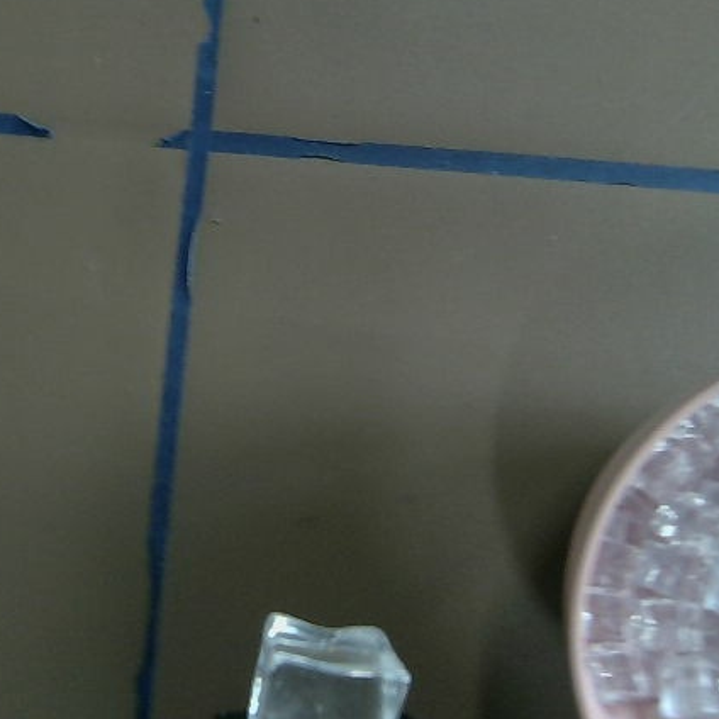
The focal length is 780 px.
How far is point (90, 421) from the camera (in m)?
0.380
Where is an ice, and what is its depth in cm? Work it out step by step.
Location: (356, 704)
Edge pixels: (255, 679), (402, 700)
Apparent size = sqrt((402 - 255)^2 + (700 - 679)^2) = 148 px
True size ≈ 2.9 cm
Distance from the camera = focal length * true size / apparent size = 780 * 2.9 / 148 = 15.3 cm
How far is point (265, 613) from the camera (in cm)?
36.9
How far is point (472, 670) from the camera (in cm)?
35.4
